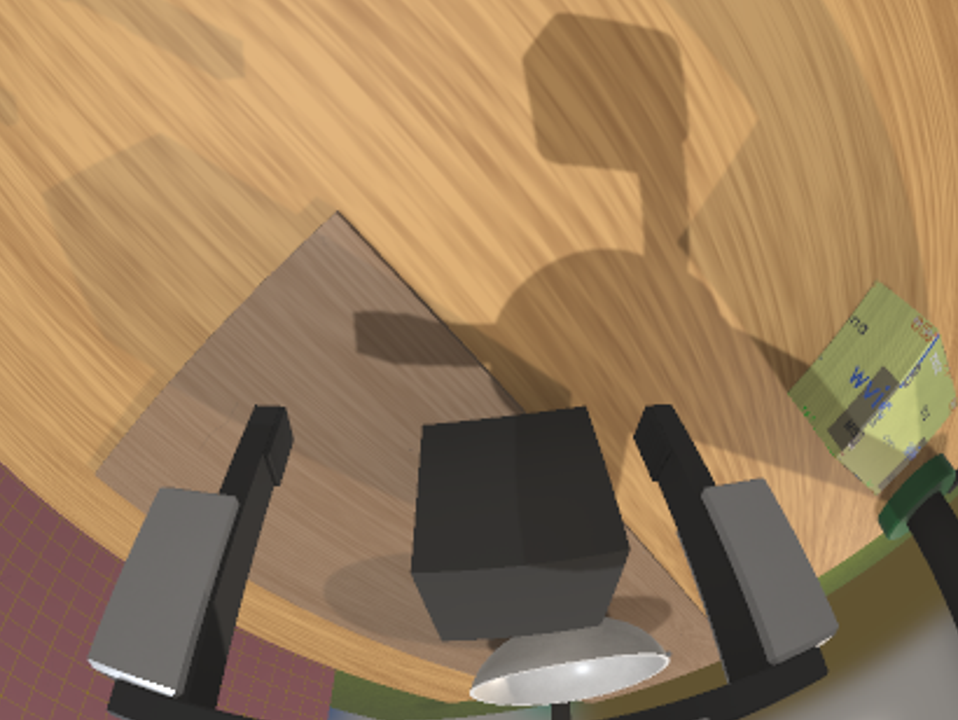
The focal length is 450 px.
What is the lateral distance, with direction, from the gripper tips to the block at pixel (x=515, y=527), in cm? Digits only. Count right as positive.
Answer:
1.6
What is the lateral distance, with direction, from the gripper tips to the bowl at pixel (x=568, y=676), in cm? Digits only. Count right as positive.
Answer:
11.6
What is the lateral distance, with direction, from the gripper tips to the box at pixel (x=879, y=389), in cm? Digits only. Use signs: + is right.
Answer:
16.4
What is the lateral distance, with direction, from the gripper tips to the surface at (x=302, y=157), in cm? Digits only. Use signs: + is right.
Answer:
-4.5
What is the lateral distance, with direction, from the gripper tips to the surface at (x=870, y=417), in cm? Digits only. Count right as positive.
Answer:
15.9
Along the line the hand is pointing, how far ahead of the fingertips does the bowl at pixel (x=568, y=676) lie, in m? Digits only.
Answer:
0.018
